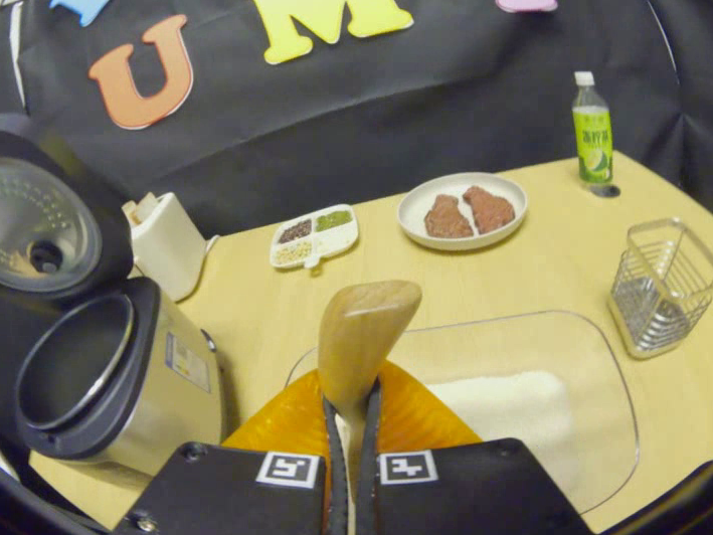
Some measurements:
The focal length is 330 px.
Query: What distance separates the spot at pixel 334,69 from the camera, in metres?
Result: Around 0.582 m
Query: Compute the depth of the spot at pixel 488,329 in camera coordinates. Measure in metres.
Result: Around 0.318 m
Query: Distance of the spot at pixel 606,201 from the lens, in metres?
Result: Around 0.391 m
Query: Work out how far the spot at pixel 401,406 is from the camera's viewpoint. Measure in metres.
Result: Around 0.105 m
Query: How far apart, point to point, are the spot at pixel 401,406 and the spot at pixel 132,372, in metres?
Result: Around 0.202 m
Query: which is deeper the spot at pixel 290,425 or the spot at pixel 220,348
Result: The spot at pixel 220,348
